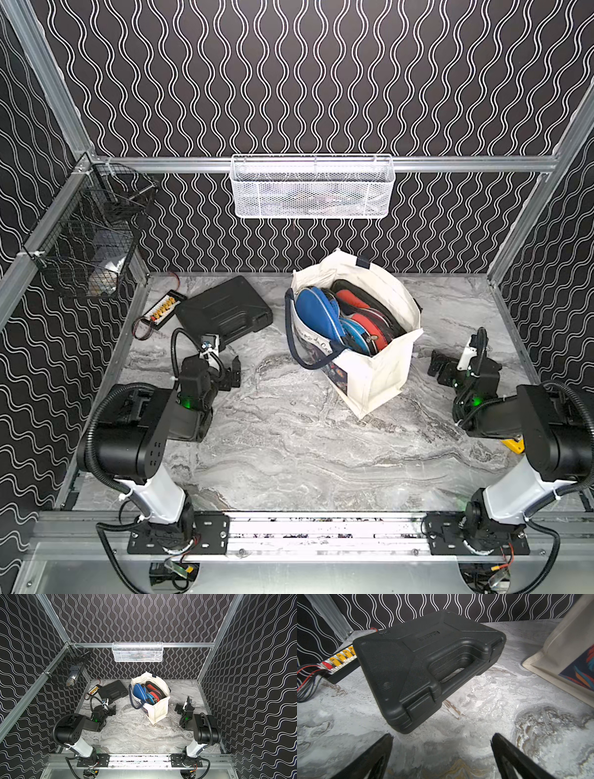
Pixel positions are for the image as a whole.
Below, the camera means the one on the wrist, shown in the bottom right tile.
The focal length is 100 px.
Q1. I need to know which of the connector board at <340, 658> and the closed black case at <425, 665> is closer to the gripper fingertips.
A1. the closed black case

